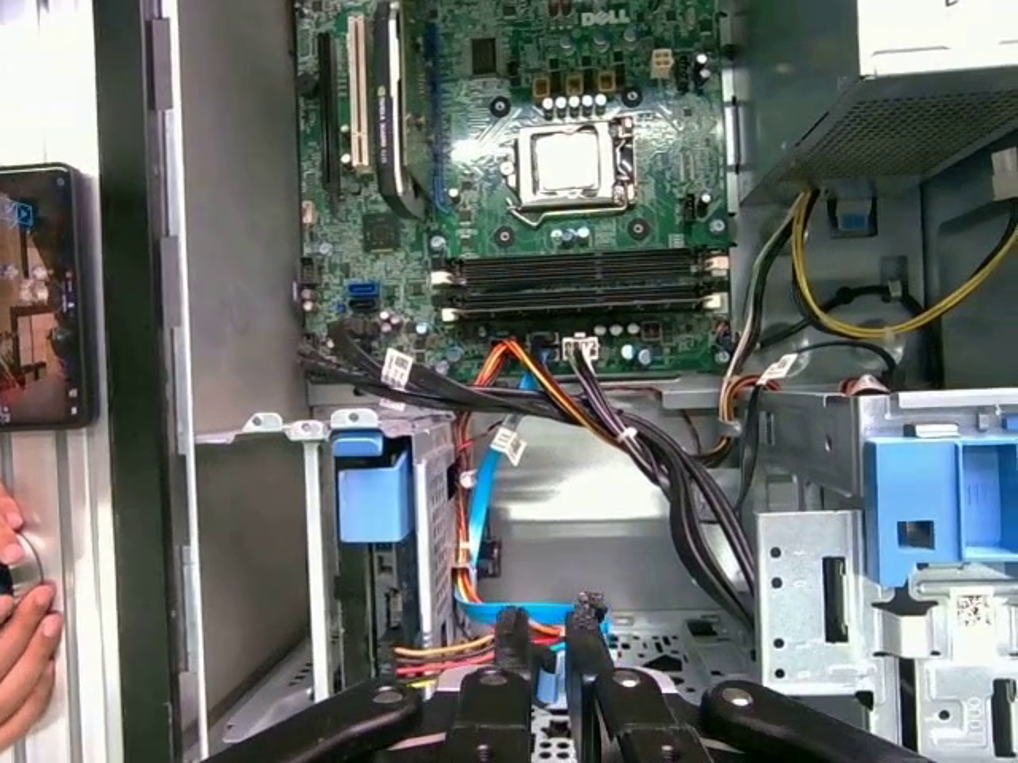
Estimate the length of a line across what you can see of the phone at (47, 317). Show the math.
True size: about 16.5 cm
Edge pixels: (47, 164), (47, 428)
Apparent size = 428 - 164 = 264 px
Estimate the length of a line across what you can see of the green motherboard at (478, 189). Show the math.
True size: about 24.3 cm
Edge pixels: (303, 189), (726, 189)
Apparent size = 726 - 303 = 423 px
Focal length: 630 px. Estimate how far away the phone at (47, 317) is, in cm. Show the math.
Depth = focal length * true size / apparent size = 630 * 16.5 / 264 = 39.4 cm
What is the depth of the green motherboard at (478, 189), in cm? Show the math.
Depth = focal length * true size / apparent size = 630 * 24.3 / 423 = 36.2 cm
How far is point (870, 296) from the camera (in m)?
0.350
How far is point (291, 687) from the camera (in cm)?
27.2
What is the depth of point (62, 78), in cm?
39.9
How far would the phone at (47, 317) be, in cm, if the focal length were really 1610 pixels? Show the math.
Depth = focal length * true size / apparent size = 1610 * 16.5 / 264 = 100.6 cm
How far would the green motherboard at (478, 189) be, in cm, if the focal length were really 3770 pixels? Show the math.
Depth = focal length * true size / apparent size = 3770 * 24.3 / 423 = 216.6 cm
